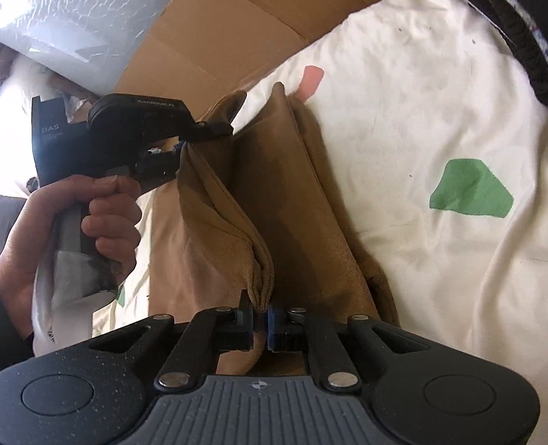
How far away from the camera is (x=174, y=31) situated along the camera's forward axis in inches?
16.05

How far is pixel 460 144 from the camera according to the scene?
151mm

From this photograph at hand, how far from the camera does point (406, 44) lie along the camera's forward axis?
0.694 feet

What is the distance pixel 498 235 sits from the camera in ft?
0.39

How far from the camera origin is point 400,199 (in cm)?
17.7

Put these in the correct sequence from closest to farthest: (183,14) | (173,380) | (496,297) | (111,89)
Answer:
(173,380)
(496,297)
(183,14)
(111,89)

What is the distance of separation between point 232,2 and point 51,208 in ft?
1.25

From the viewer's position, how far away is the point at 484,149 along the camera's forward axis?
0.14 meters

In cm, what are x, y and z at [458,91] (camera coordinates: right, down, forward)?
(13.4, -9.4, 16.0)

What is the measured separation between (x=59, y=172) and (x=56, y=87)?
724mm

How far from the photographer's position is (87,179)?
0.564 ft

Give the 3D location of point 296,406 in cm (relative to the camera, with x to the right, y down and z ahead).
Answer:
(0.5, 3.6, 4.8)

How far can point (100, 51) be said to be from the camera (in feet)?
1.64

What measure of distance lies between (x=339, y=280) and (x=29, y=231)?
0.21 meters

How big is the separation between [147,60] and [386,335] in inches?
24.96

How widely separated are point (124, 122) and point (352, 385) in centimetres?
22.0

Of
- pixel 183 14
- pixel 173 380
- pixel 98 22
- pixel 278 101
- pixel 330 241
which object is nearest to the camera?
pixel 173 380

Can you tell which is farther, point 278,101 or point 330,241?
point 278,101

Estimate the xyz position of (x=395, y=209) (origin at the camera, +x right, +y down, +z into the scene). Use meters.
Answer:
(0.081, -0.009, 0.178)

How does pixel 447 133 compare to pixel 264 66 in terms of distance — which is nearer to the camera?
pixel 447 133

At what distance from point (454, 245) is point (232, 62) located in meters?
0.48

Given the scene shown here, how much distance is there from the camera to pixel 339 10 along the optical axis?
312 mm

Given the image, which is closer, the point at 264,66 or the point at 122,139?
the point at 122,139
